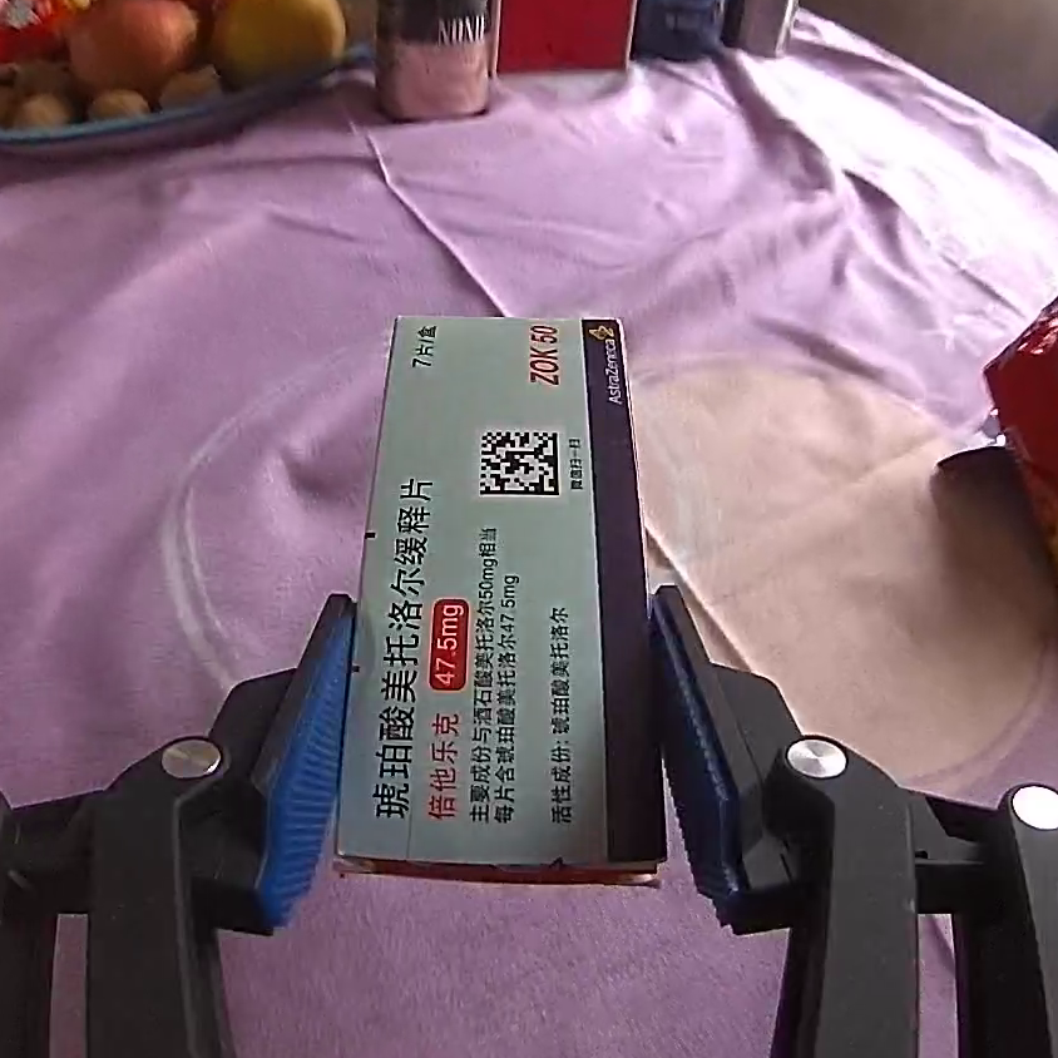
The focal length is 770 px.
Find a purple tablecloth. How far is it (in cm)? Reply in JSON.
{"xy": [4, 431], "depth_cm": 20.8}
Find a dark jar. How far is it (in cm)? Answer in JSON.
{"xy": [436, 11], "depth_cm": 34.2}
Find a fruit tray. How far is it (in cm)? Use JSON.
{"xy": [90, 129], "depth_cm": 32.8}
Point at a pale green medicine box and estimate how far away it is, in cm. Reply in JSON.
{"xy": [505, 594], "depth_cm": 11.4}
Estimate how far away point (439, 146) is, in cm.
35.4
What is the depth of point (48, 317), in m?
0.250
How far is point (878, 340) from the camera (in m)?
0.273
